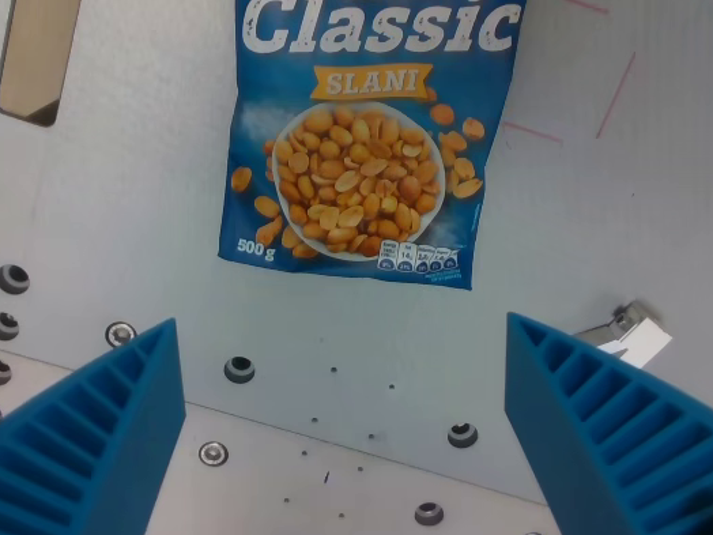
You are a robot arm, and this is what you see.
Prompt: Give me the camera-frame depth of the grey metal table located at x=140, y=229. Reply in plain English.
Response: Relative to the camera, the grey metal table located at x=140, y=229 sits at a depth of 18.0 inches.

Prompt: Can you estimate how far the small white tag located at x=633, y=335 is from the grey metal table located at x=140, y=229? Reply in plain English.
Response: In the real scene, the grey metal table located at x=140, y=229 and the small white tag located at x=633, y=335 are separated by 11.2 inches, point to point.

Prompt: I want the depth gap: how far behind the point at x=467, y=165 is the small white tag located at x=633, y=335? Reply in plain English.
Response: The front-to-back separation from the point at x=467, y=165 back to the small white tag located at x=633, y=335 is 2.5 inches.

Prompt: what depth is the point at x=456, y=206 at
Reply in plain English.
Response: The camera sees the point at x=456, y=206 at a depth of 16.8 inches.

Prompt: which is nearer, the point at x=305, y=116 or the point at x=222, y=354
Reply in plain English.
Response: Of the point at x=222, y=354 and the point at x=305, y=116, the one nearer the lens is the point at x=305, y=116.

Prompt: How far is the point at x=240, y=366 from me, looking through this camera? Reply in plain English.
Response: Looking through the camera, the point at x=240, y=366 is about 19.7 inches away.

